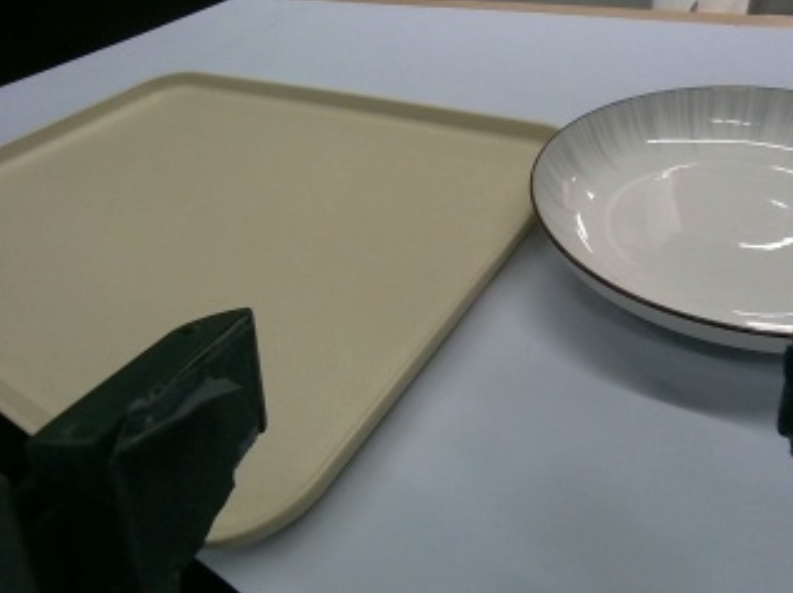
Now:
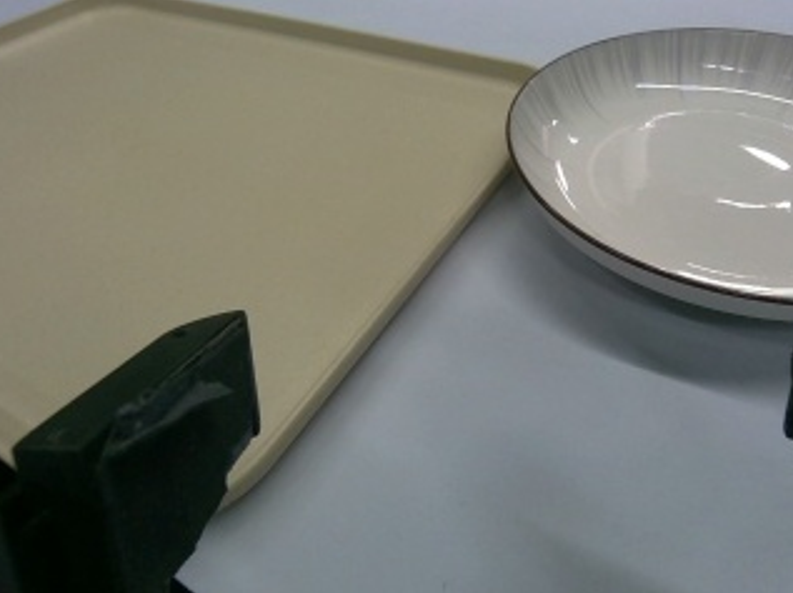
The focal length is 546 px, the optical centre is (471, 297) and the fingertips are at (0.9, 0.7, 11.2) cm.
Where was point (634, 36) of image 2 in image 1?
[647, 96]
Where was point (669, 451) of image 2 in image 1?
[686, 477]
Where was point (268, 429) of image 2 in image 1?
[317, 461]
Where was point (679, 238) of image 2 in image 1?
[690, 279]
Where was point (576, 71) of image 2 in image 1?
[594, 129]
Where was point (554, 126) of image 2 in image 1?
[573, 181]
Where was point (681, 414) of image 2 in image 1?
[698, 443]
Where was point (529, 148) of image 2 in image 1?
[550, 201]
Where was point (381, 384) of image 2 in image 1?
[419, 419]
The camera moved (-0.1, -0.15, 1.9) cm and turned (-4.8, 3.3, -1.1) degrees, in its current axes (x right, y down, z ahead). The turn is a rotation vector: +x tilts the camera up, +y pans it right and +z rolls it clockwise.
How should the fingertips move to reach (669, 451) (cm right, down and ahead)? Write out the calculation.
In image 1: (686, 477)
Lens distortion: small
With the camera's turn undone = (686, 477) rotated by (4.8, -3.3, 1.1) degrees = (643, 428)
Shift in x = 643 - 669 = -26 px
Pixels from centre = 643 - 471 = 172 px
Depth = (focal length · move right - pixels from centre · move ahead) / shift = (546 · (-0.1) - 172 · 1.9) / (-26) = (-54.6 - 326.8) / (-26) = -381.4 / (-26) = 14.7 cm
Right of the camera = (x - centre x) · depth / focal length = (669 - 471) · 14.7 / 546 = 5.3 cm
Down from the camera = (y - centre y) · depth / focal length = (451 - 297) · 14.7 / 546 = 4.1 cm
From the fingertips = (right, down, depth) - fingertips = (5.3, 4.1, 14.7) - (0.9, 0.7, 11.2) = (4.4, 3.4, 3.5) cm
Is that point where the fingertips would close? no
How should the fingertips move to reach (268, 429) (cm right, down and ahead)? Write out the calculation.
In image 1: (317, 461)
Lens distortion: small
With the camera's turn undone = (317, 461) rotated by (4.8, -3.3, 1.1) degrees = (283, 411)
Shift in y = 411 - 429 = -18 px
Pixels from centre = 411 - 297 = 114 px
Depth = (focal length · move down - pixels from centre · move ahead) / shift = (546 · (-0.15) - 114 · 1.9) / (-18) = (-81.9 - 216.6) / (-18) = -298.5 / (-18) = 16.6 cm
Right of the camera = (x - centre x) · depth / focal length = (268 - 471) · 16.6 / 546 = -6.2 cm
Down from the camera = (y - centre y) · depth / focal length = (429 - 297) · 16.6 / 546 = 4.0 cm
From the fingertips = (right, down, depth) - fingertips = (-6.2, 4.0, 16.6) - (0.9, 0.7, 11.2) = (-7.1, 3.3, 5.4) cm
Is that point where the fingertips would close? no
